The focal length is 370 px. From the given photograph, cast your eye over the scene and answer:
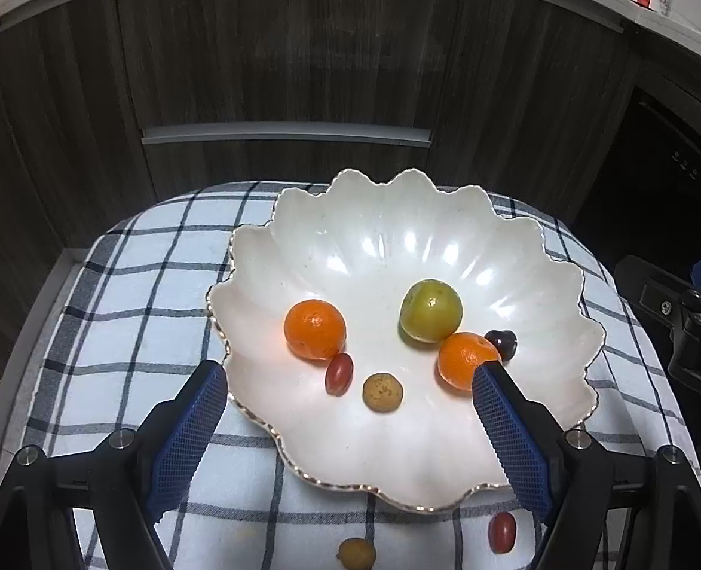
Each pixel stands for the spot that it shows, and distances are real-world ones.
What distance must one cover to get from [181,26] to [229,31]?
3.51 inches

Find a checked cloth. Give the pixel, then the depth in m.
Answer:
(139, 291), 0.296 m

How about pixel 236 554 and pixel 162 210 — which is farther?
pixel 162 210

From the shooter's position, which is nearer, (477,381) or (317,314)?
(477,381)

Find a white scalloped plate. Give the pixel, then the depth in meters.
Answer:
(414, 231), 0.338 meters

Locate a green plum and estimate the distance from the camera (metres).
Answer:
(430, 310), 0.256 metres

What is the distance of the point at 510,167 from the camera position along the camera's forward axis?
70.1 cm

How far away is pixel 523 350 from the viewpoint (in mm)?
273

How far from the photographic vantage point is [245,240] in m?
0.265

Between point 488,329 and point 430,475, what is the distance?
140 millimetres

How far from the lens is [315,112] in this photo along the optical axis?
0.610 meters

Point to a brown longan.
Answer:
[382,393]

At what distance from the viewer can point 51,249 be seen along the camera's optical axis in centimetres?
76.6

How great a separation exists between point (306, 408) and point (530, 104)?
66.8 centimetres

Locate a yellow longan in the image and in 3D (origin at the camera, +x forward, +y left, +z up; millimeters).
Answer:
(357, 554), at (171, -4, -156)

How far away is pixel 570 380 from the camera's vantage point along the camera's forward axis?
221 millimetres

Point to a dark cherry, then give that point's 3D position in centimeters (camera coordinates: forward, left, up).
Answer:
(504, 343), at (26.2, -11.7, -4.6)

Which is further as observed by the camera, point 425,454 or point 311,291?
point 311,291

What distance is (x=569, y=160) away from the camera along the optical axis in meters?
0.676

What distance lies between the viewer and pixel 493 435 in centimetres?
9.6

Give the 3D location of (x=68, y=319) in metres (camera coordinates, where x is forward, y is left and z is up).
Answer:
(0.258, 0.253, -0.034)

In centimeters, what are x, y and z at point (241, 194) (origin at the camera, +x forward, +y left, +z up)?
(39.6, 12.4, 10.2)

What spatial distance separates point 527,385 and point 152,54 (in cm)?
72.3
